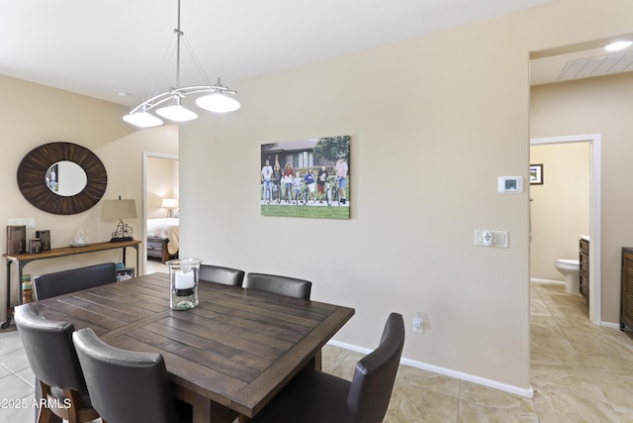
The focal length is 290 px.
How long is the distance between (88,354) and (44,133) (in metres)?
3.66

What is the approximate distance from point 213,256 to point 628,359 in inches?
159

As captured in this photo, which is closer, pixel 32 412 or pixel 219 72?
pixel 32 412

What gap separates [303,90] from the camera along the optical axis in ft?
9.50

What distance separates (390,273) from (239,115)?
2.28 metres

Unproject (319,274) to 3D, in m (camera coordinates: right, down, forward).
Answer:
(0.03, 0.61, 2.86)

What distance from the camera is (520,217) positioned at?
2.08 metres

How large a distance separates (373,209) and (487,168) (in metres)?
0.91

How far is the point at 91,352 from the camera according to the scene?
3.48ft

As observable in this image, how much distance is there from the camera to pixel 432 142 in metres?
2.35

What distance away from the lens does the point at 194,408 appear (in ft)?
3.59

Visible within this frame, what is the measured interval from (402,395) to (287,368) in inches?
55.6

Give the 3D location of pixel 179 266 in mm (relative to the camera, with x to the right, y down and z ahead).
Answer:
(-804, 325, 1729)

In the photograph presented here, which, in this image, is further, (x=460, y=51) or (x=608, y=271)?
(x=608, y=271)

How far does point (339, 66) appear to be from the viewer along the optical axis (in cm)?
271

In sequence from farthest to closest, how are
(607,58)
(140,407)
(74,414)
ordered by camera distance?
(607,58), (74,414), (140,407)

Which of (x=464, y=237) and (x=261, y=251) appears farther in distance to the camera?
(x=261, y=251)

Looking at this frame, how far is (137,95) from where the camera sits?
3797 millimetres

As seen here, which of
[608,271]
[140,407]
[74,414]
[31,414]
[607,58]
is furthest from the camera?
[608,271]

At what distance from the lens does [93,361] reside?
1.05m

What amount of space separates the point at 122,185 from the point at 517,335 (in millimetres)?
4880

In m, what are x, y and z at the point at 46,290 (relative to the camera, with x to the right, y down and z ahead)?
(-1.85, 0.54, 2.02)

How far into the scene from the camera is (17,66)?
2.96 m
